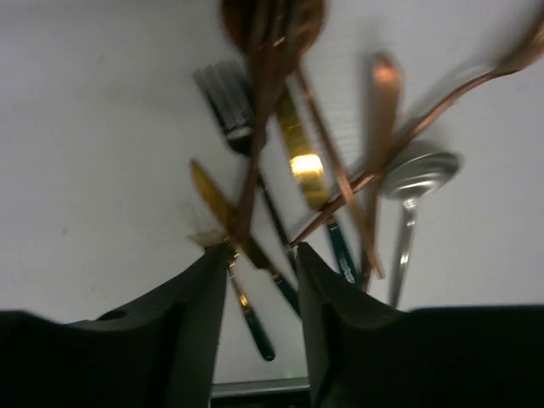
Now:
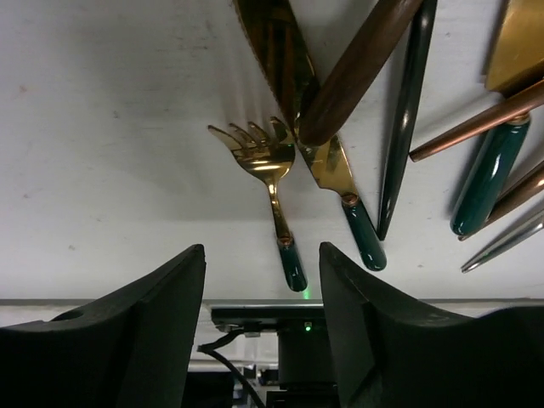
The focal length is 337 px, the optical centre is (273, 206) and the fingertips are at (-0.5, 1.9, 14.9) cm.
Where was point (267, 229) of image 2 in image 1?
[235, 302]
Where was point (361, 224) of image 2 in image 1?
[287, 290]
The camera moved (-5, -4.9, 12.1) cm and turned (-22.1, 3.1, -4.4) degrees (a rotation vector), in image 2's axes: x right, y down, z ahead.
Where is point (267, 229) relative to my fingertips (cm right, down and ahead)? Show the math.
In image 1: (235, 302)
Lens distortion: small
Without the rotation = (235, 302) rotated by (22.1, -3.1, 4.4) degrees = (216, 166)
Disparity in y = 166 - 229 = -63 px
Pixels from centre = 166 - 206 = -40 px
Depth = (focal length · move down - pixels from centre · move ahead) / disparity = (337 · (-4.9) - (-40) · 12.1) / (-63) = (-1651.3 - (-484)) / (-63) = -1167.3 / (-63) = 18.5 cm
Right of the camera = (x - centre x) · depth / focal length = (267 - 273) · 18.5 / 337 = -0.3 cm
Down from the camera = (y - centre y) · depth / focal length = (229 - 206) · 18.5 / 337 = 1.3 cm
Offset = (right, down, depth) - fingertips = (-0.3, 1.3, 18.5) - (-0.5, 1.9, 14.9) = (0.2, -0.6, 3.6) cm
If I closed now, would that point be between the fingertips? no
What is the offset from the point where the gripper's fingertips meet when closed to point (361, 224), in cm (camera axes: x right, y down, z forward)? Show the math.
In image 1: (287, 290)
Lens distortion: small
Without the rotation = (287, 290) rotated by (22.1, -3.1, 4.4) degrees = (267, 158)
Disparity in x = 267 - 361 = -94 px
Pixels from centre = 267 - 273 = -6 px
Depth = (focal length · move right - pixels from centre · move ahead) / disparity = (337 · (-5) - (-6) · 12.1) / (-94) = (-1685 - (-72.6)) / (-94) = -1612.4 / (-94) = 17.2 cm
Right of the camera = (x - centre x) · depth / focal length = (361 - 273) · 17.2 / 337 = 4.5 cm
Down from the camera = (y - centre y) · depth / focal length = (224 - 206) · 17.2 / 337 = 0.9 cm
Offset = (right, down, depth) - fingertips = (4.5, 0.9, 17.2) - (-0.5, 1.9, 14.9) = (5.0, -1.0, 2.3) cm
If I closed now, would that point be between the fingertips? no
